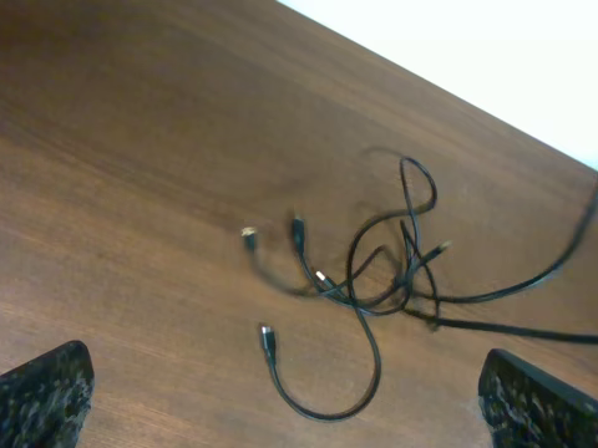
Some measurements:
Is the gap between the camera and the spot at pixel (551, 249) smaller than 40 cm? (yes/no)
No
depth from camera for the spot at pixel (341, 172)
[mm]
Roughly 612 mm
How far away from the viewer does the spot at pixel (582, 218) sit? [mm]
Roughly 767 mm
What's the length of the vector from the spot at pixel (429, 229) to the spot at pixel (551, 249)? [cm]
Roughly 25.4 cm
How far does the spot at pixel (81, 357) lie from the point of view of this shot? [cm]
Roughly 8.9 cm
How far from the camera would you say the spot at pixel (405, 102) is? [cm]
Roughly 70.9 cm
